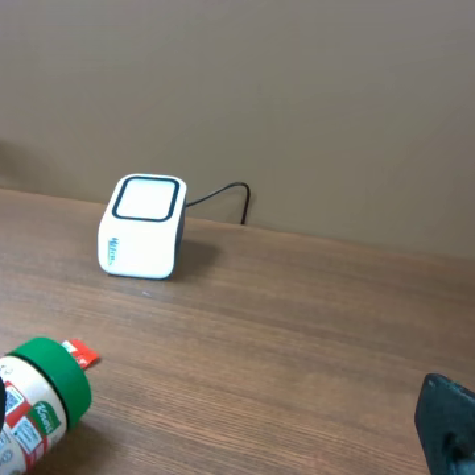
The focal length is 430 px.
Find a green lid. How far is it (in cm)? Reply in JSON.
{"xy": [40, 351], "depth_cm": 26.3}
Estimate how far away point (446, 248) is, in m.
0.584
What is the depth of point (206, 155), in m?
0.621
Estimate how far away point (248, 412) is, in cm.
32.7
